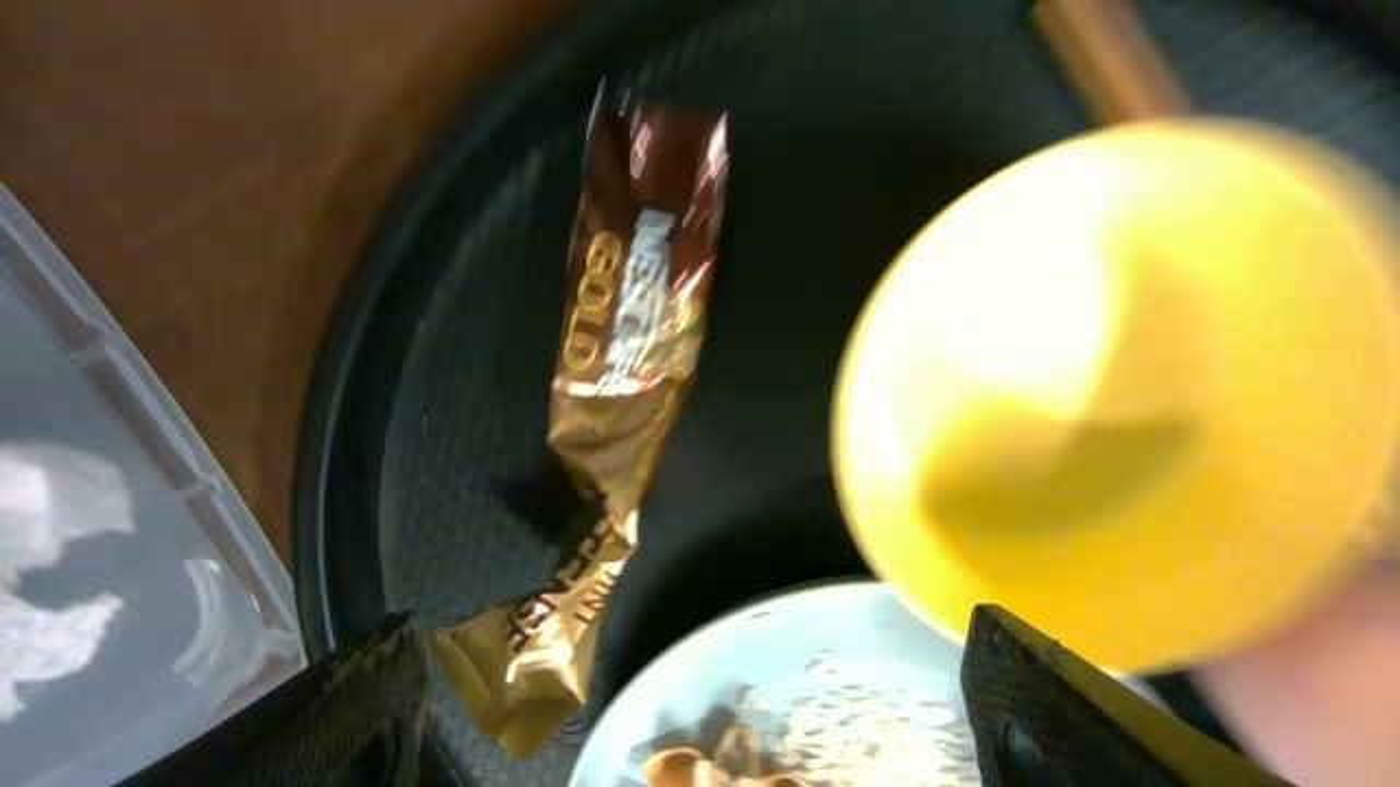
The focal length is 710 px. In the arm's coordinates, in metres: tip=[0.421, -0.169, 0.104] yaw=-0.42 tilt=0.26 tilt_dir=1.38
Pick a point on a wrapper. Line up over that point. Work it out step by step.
Wrapper: at (517, 654)
Where the gripper would land: (721, 437)
Offset right in the image ≈ -0.047 m
Offset up in the image ≈ -0.044 m
Image right, in the arm's axes = (cos(yaw), sin(yaw)) = (cos(-0.42), sin(-0.42)) = (0.913, -0.408)
Image up, in the arm's axes = (-sin(yaw), cos(yaw)) = (0.408, 0.913)
Move = offset right × image right + offset up × image up = -0.047 × (0.913, -0.408) + (-0.044) × (0.408, 0.913) = (-0.061, -0.021) m
Goal = tip + move = (0.421, -0.169) + (-0.061, -0.021) = (0.360, -0.190) m
Distance to move = √((-0.061)² + (-0.021)²) = 0.065 m
Already lined up (within 0.02 m)? 0.065 ≥ 0.02, so no
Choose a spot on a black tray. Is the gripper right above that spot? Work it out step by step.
Black tray: at (891, 97)
Where the gripper would land: (721, 437)
Offset right in the image ≈ 0.041 m
Offset up in the image ≈ 0.090 m
Image right, in the arm's axes = (cos(yaw), sin(yaw)) = (cos(-0.42), sin(-0.42)) = (0.913, -0.408)
Image up, in the arm's axes = (-sin(yaw), cos(yaw)) = (0.408, 0.913)
Move = offset right × image right + offset up × image up = 0.041 × (0.913, -0.408) + 0.090 × (0.408, 0.913) = (0.074, 0.065) m
Goal = tip + move = (0.421, -0.169) + (0.074, 0.065) = (0.495, -0.104) m
Distance to move = √(0.074² + 0.065²) = 0.098 m
Lined up (within 0.02 m)? 0.098 ≥ 0.02, so no
